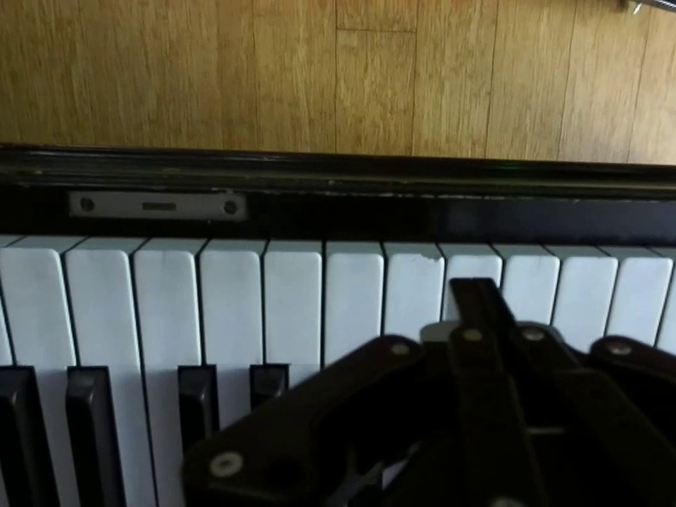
Q1. Which one is farther, camera-wise: the metal plate at (158, 205) or pixel (358, 372)?
A1. I think the metal plate at (158, 205).

Q2. Please tell me the depth of the white keys at (353, 303) as seen from the camera.
A2. 20.4 cm.

Q3. Judging from the image, how far is the metal plate at (158, 205) from pixel (161, 420)?
A3. Around 8.8 cm.

